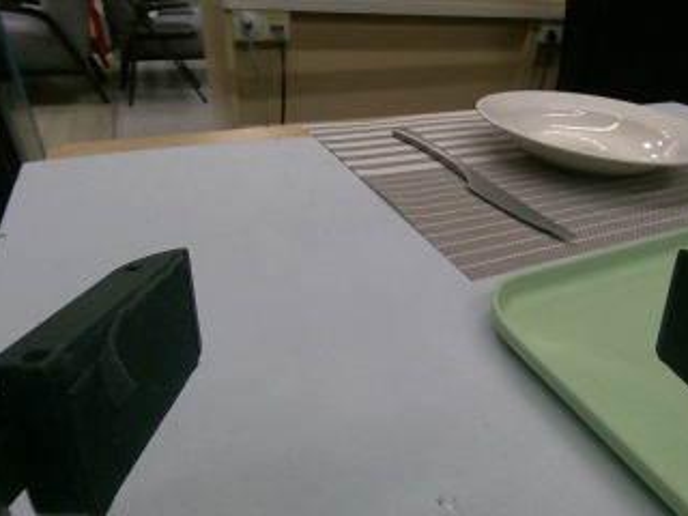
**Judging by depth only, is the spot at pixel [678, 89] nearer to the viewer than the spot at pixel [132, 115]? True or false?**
true

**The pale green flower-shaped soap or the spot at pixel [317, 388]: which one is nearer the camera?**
not in the image

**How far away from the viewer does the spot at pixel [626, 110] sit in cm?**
47.1 centimeters

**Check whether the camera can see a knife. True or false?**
true

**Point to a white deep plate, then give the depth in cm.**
[598, 130], 47.2 centimeters

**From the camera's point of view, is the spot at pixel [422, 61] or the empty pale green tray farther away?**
the spot at pixel [422, 61]

